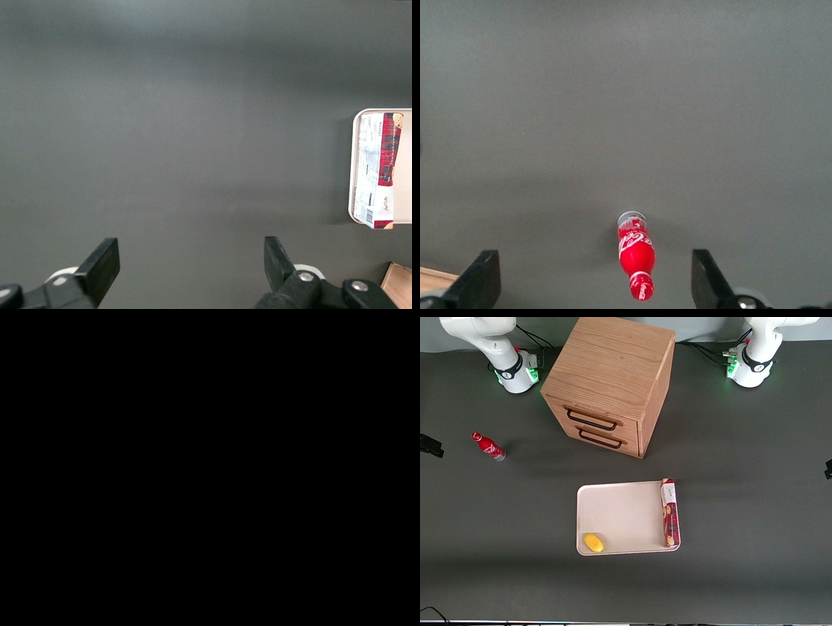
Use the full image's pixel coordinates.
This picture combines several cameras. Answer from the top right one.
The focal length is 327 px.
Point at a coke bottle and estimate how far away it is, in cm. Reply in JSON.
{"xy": [635, 257], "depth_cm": 43.9}
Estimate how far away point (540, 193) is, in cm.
55.9
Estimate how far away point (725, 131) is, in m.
0.551
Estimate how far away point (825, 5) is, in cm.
51.8
